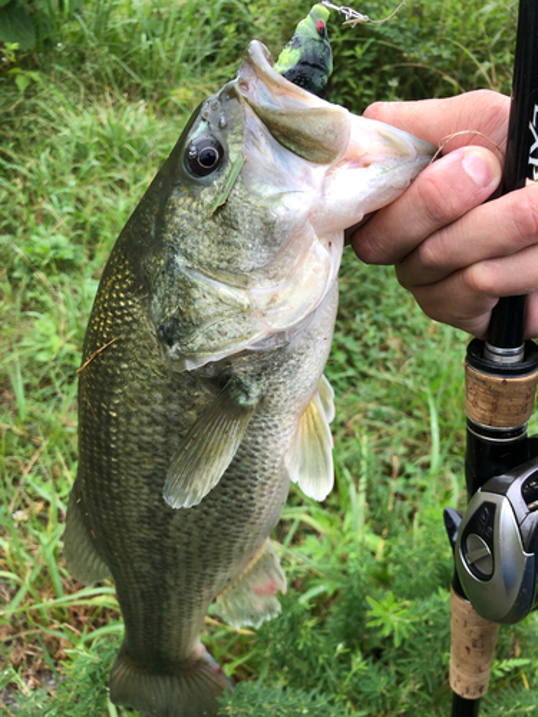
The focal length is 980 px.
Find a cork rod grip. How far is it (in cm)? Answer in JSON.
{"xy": [469, 648], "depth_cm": 47.2}
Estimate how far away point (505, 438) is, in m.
0.424
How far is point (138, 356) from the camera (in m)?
0.436
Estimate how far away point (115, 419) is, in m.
0.453
